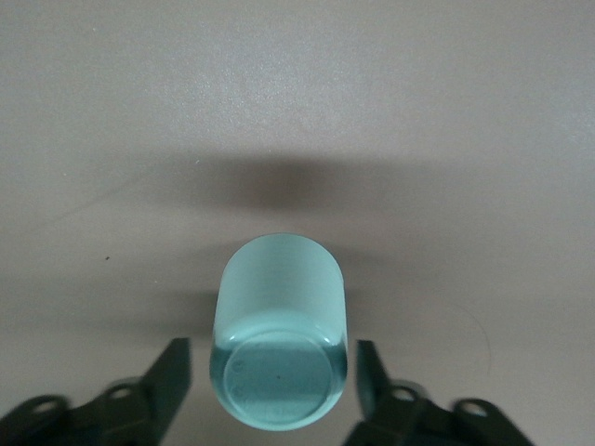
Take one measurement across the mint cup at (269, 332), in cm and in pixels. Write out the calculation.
True size ≈ 5.5 cm
Edge pixels: (213, 332), (347, 332)
Size in the image = 347 - 213 = 134 px
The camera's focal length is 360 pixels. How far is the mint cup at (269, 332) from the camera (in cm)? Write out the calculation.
Distance from the camera = focal length · true size / size in the image = 360 · 5.5 / 134 = 14.8 cm
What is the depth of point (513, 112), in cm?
20.0
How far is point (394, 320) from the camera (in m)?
0.229
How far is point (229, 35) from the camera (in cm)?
18.5
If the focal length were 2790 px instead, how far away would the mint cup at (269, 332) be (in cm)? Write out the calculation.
Distance from the camera = focal length · true size / size in the image = 2790 · 5.5 / 134 = 114.5 cm
